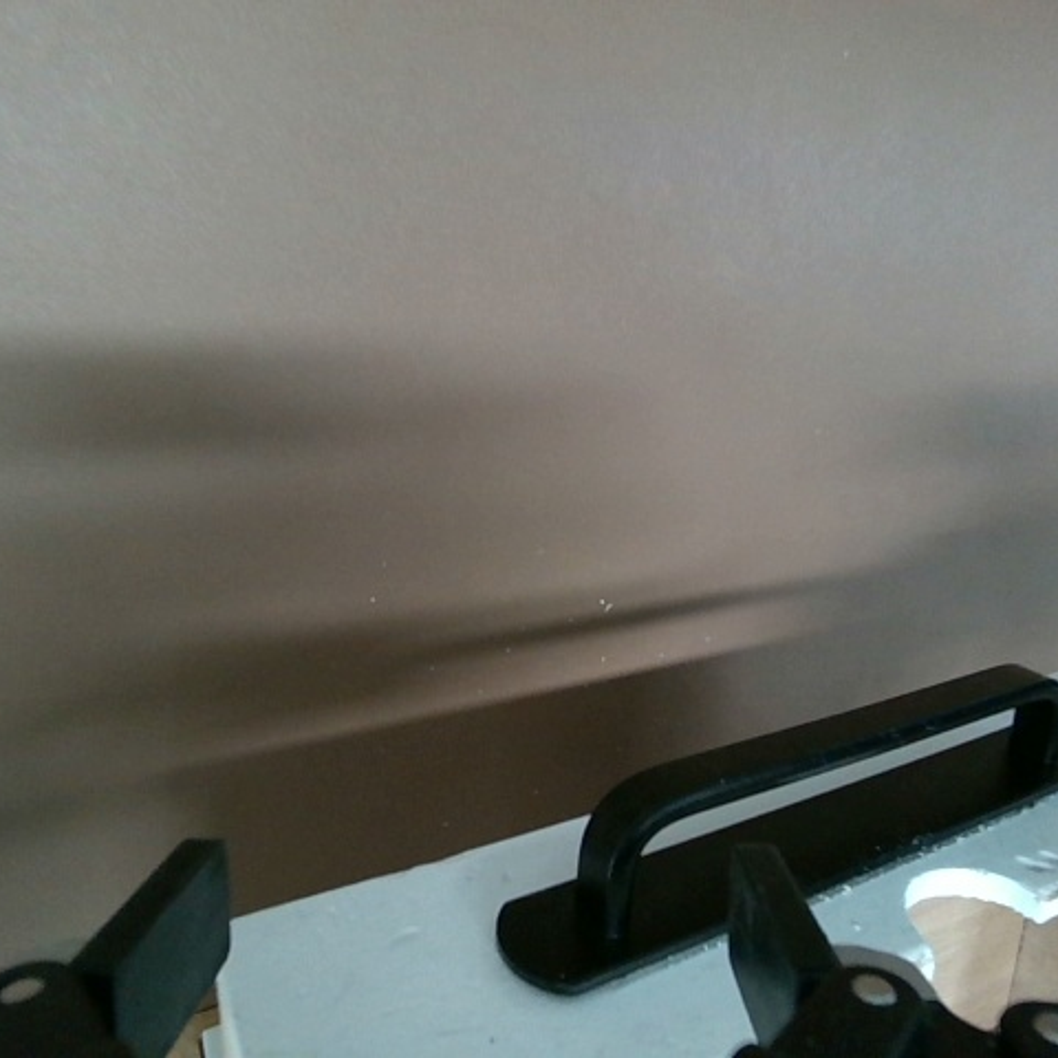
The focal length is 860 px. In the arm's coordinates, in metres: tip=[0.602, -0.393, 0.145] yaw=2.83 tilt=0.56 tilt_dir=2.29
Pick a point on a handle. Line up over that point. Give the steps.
Handle: pixel (814, 763)
Going straight down, the gripper lands at: (290, 581)
Error right in the picture ≈ 0.107 m
Error up in the picture ≈ -0.025 m
Picture right, in the arm's axes = (cos(yaw), sin(yaw)) = (cos(2.83), sin(2.83)) = (-0.952, 0.307)
Picture up, in the arm's axes = (-sin(yaw), cos(yaw)) = (-0.307, -0.952)
Move = error right × picture right + error up × picture up = 0.107 × (-0.952, 0.307) + (-0.025) × (-0.307, -0.952) = (-0.094, 0.057) m
Goal = tip + move = (0.602, -0.393) + (-0.094, 0.057) = (0.508, -0.336) m
Distance to move = √((-0.094)² + 0.057²) = 0.110 m
Lined up before moving (within 0.02 m)? 0.110 ≥ 0.02, so no
